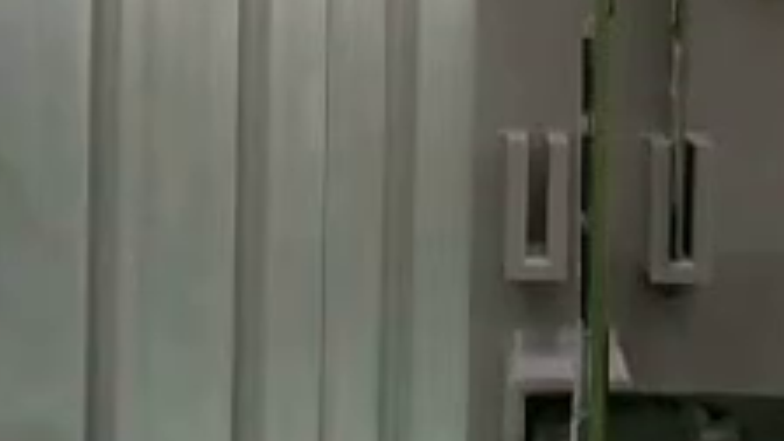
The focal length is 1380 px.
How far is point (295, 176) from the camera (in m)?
0.370
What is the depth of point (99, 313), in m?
0.368
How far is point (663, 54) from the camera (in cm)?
36.3
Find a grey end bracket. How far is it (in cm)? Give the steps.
Location: (537, 159)
Endpoints: (539, 131), (539, 281)
Size in the image = 281 − 131 = 150 px
Real size ≈ 3.9 cm
Distance = focal length × real size ÷ size in the image = 1380 × 3.9 ÷ 150 = 35.9 cm
